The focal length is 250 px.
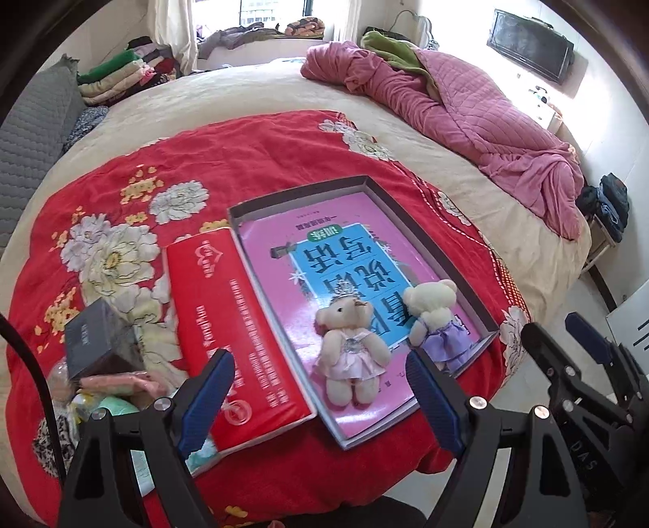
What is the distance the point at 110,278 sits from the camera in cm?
25.6

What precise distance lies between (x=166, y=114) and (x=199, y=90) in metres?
0.307

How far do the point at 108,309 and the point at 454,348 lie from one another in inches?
14.47

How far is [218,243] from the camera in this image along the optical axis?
0.201 metres

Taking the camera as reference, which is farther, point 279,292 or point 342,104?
point 342,104

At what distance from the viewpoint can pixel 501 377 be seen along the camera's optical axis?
0.834ft

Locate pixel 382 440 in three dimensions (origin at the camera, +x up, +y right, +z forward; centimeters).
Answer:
(-14.8, 5.7, 19.7)

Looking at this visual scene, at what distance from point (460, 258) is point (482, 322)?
0.341 ft

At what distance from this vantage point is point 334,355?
0.209 metres

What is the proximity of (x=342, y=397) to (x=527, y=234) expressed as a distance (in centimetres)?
53.0

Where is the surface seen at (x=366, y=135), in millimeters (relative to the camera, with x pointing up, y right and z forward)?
(348, 105, 504)

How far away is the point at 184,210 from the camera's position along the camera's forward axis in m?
0.336

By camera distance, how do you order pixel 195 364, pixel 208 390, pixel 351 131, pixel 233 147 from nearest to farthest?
pixel 208 390, pixel 195 364, pixel 233 147, pixel 351 131

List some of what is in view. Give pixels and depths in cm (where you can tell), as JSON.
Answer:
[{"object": "purple dress", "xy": [448, 344], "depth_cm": 22.3}, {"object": "pink dress", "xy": [348, 349], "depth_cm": 21.7}, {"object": "grey box", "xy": [93, 336]}, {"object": "pink quilt", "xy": [467, 114], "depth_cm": 54.1}, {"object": "shallow dark box tray", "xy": [300, 191], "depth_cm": 33.7}, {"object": "red tissue pack", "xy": [227, 317], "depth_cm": 16.9}]

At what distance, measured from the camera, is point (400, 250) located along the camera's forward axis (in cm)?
32.7

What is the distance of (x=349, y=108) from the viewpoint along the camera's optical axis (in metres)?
0.646

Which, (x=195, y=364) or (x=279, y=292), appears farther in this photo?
(x=279, y=292)

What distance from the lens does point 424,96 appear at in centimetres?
62.3
